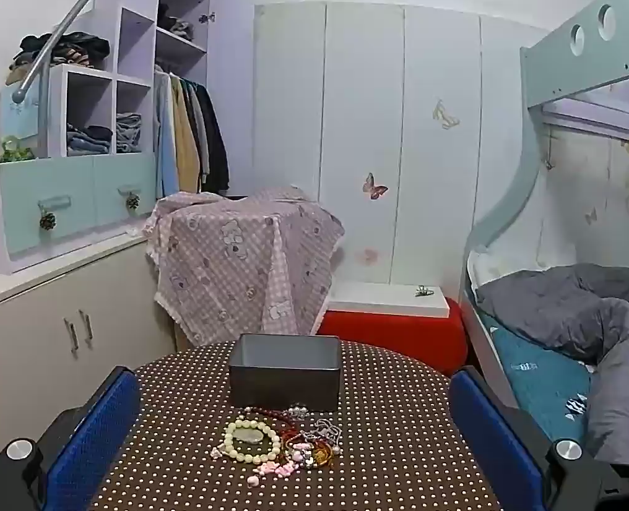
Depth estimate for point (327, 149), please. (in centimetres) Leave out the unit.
182.1
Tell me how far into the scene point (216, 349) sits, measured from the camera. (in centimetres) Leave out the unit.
61.7
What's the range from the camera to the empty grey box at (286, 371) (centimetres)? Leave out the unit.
45.3
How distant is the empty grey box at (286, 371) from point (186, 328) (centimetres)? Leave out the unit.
100.7
